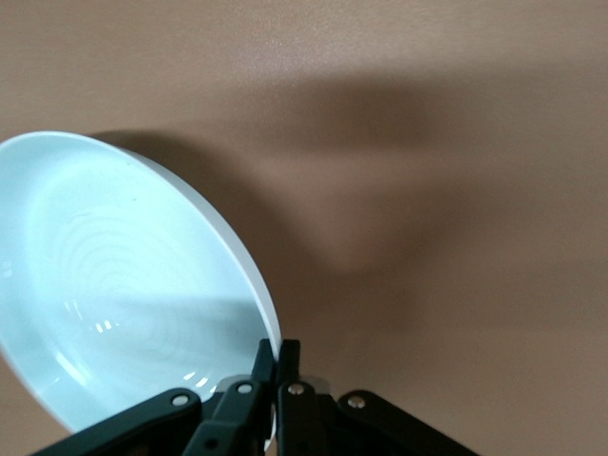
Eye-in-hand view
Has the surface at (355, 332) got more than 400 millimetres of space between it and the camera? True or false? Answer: false
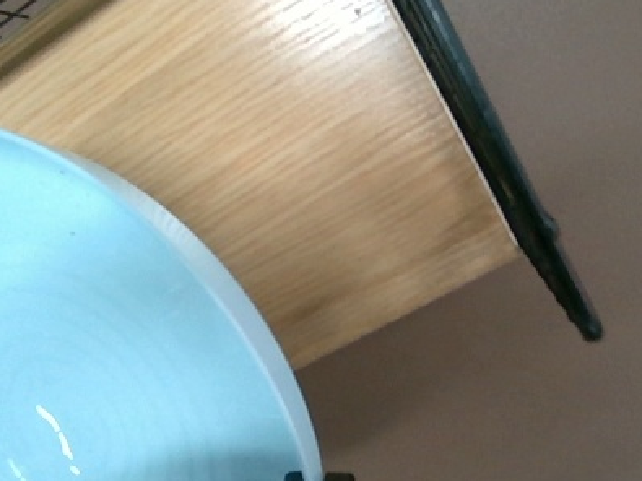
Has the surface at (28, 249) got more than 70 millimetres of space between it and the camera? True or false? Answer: true
